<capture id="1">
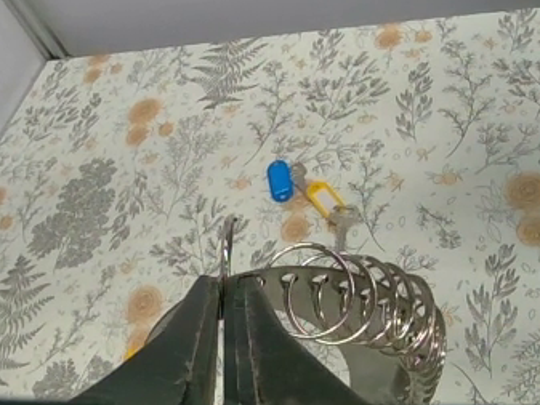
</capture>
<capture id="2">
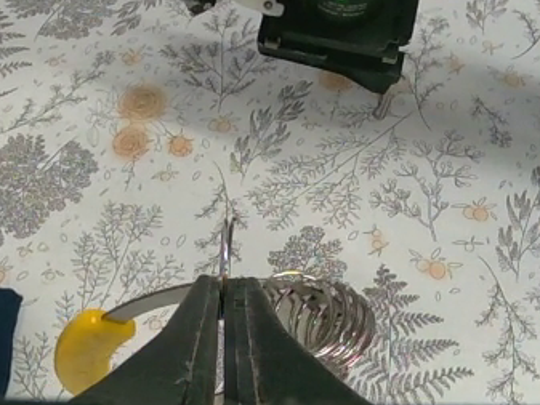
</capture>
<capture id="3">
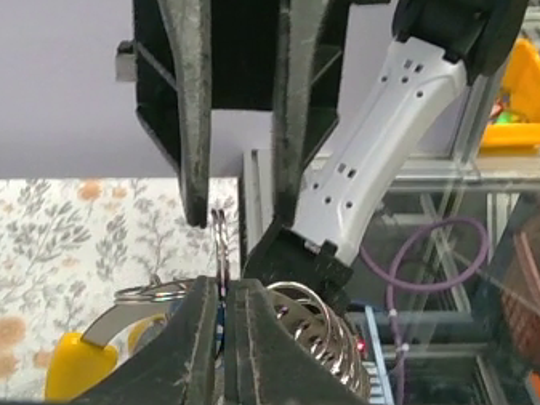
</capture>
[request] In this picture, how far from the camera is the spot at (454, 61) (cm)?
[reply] 51.8
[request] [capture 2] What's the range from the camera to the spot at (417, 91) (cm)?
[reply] 51.4
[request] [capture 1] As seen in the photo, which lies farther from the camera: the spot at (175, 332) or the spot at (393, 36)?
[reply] spot at (393, 36)
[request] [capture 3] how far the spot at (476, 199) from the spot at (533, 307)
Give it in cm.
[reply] 17.7
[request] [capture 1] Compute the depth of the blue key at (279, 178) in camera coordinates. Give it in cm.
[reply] 61.3
